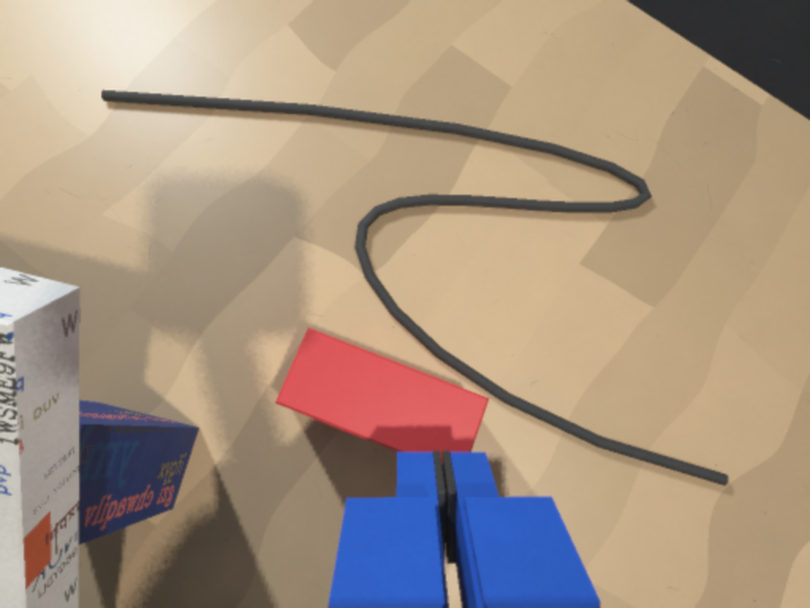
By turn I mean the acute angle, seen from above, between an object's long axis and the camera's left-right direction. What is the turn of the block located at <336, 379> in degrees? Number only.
21

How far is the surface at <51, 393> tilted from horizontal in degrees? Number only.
90

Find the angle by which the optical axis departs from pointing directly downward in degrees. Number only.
14

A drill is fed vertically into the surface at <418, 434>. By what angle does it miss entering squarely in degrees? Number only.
0

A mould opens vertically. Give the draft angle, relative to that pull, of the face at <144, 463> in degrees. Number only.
0

